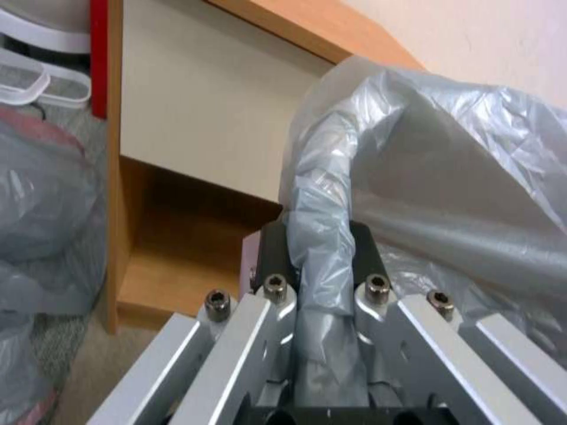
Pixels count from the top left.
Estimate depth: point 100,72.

728 millimetres.

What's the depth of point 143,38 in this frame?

256 millimetres.

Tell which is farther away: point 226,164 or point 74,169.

Point 74,169.

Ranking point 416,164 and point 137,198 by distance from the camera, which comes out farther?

Point 137,198.

